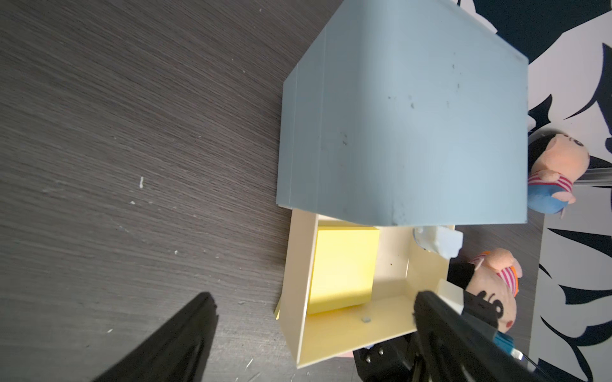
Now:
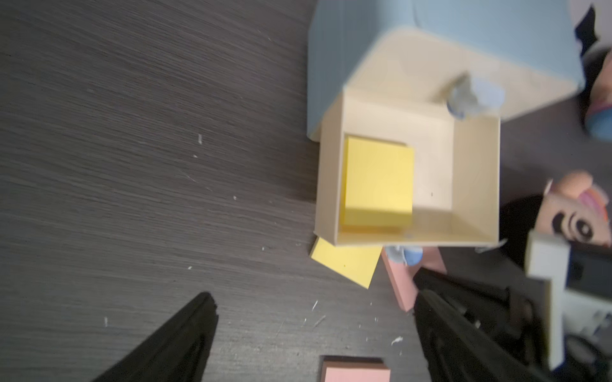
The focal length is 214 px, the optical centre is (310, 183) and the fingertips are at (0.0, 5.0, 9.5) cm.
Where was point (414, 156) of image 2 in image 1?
[379, 235]
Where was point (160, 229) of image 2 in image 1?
[76, 288]
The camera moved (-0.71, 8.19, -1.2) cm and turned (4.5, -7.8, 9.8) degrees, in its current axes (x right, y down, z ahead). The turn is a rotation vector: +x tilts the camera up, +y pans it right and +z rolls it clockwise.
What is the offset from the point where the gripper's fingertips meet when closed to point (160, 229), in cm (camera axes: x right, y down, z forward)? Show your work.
In image 1: (76, 288)
Lens distortion: small
Corrected for the turn = (76, 288) rotated by (-4.5, 7.8, -9.8) degrees = (143, 329)
Shift in y = 329 - 229 = 100 px
Pixels from centre = 329 - 183 = 146 px
Depth = (focal length * move down - pixels from centre * move ahead) / shift = (214 * 8.19 - 146 * (-1.2)) / 100 = (1752.66 - (-175.2)) / 100 = 1927.86 / 100 = 19.3 cm
Right of the camera ≈ -13.7 cm
Down from the camera ≈ 3.9 cm
Offset = (right, down, depth) - fingertips = (-13.7, 3.9, 19.3) - (0.0, 5.0, 9.5) = (-13.7, -1.1, 9.8) cm
Between the fingers? no
